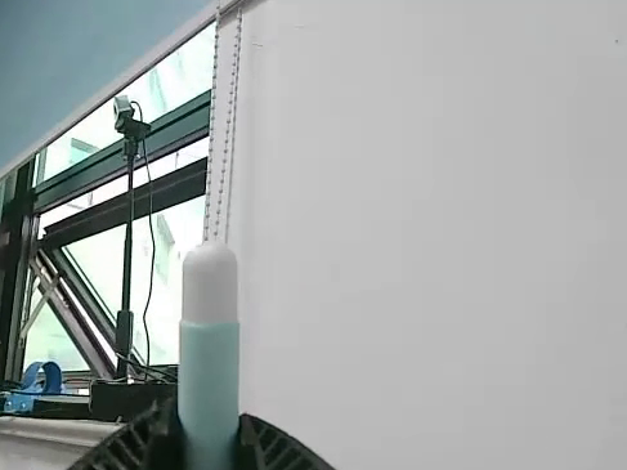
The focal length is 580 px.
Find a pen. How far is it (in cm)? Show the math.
Location: (207, 367)
Endpoints: (182, 426), (238, 426)
Span in the image = 238 - 182 = 56 px
Physical span: about 1.2 cm
Depth = focal length * physical span / span in the image = 580 * 1.2 / 56 = 12.4 cm
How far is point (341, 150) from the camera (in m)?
0.57
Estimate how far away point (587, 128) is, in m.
0.42
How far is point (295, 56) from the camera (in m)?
0.63
